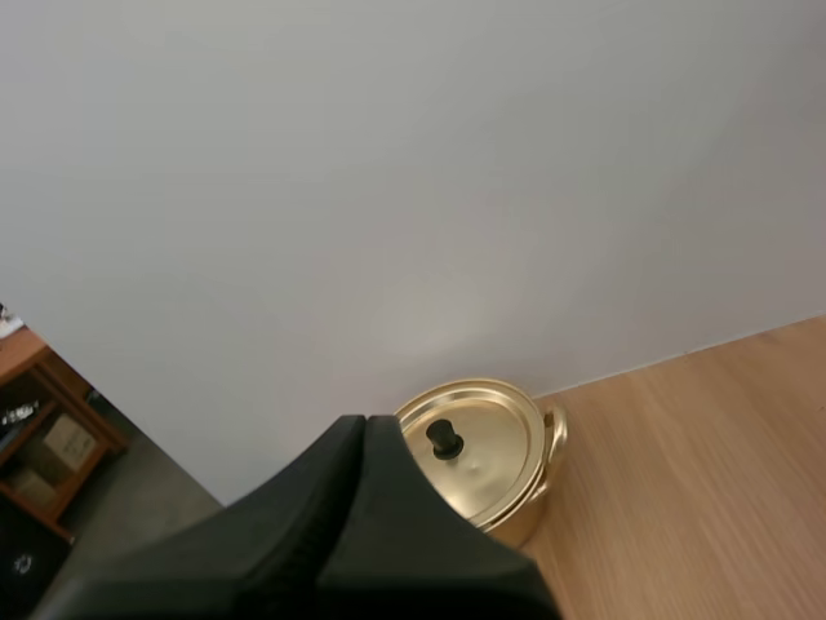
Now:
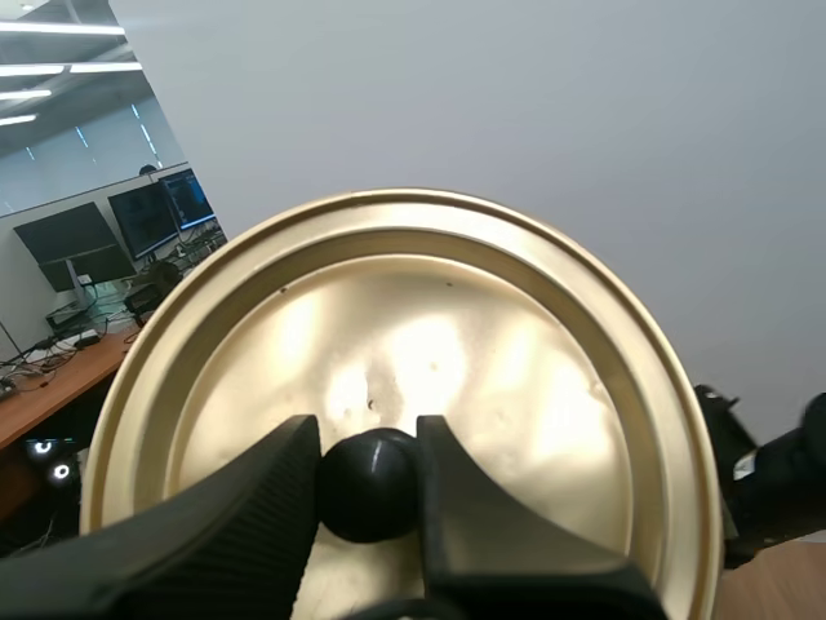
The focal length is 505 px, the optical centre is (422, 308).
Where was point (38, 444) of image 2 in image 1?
out of view
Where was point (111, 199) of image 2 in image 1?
out of view
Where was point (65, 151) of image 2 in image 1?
out of view
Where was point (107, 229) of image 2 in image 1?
out of view
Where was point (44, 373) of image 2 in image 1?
out of view
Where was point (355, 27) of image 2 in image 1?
out of view
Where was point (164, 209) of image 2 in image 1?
out of view
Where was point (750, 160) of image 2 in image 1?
out of view
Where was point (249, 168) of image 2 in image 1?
out of view
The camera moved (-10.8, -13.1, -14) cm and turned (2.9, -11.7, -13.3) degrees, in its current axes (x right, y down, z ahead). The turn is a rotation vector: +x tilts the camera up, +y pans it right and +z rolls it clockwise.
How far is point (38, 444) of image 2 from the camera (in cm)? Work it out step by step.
Same point in image 1: out of view, so can't triangulate
Depth: about 163.2 cm
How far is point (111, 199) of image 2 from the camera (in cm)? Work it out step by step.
Same point in image 1: out of view, so can't triangulate
Depth: about 234.3 cm
